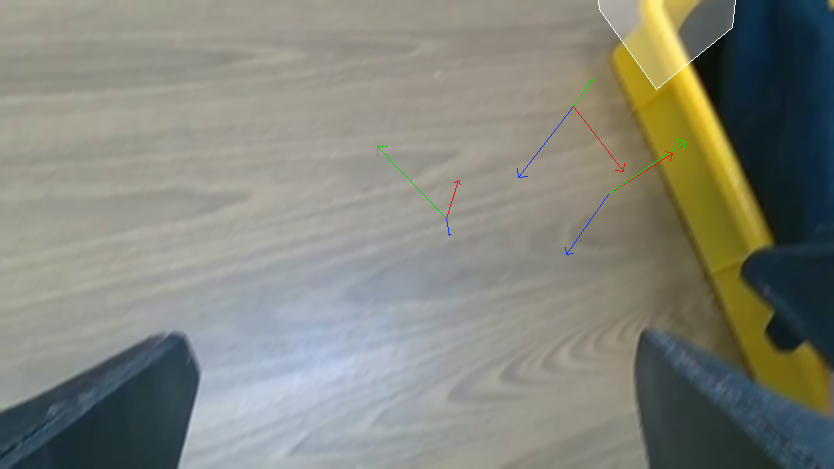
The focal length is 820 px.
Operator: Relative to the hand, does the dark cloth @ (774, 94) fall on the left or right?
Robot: Right, I think.
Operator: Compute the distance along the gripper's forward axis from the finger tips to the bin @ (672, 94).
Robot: About 0.340 meters.
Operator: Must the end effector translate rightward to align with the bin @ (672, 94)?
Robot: yes
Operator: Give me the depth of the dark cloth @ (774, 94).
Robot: About 0.514 meters.
